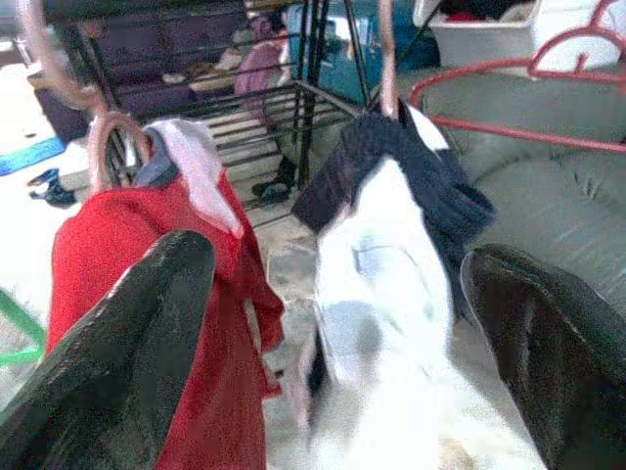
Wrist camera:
### Compute the depth of the spot at pixel column 169, row 404 in camera coordinates.
(A) 75 mm
(B) 157 mm
(A) 75 mm

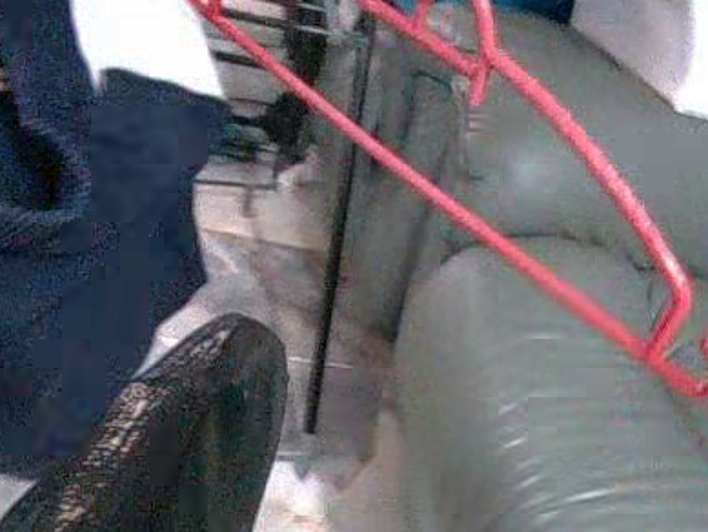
### Compute the depth of the grey sofa located at column 586, row 474 in camera coordinates.
(A) 554 mm
(B) 337 mm
(C) 205 mm
(D) 911 mm
(A) 554 mm

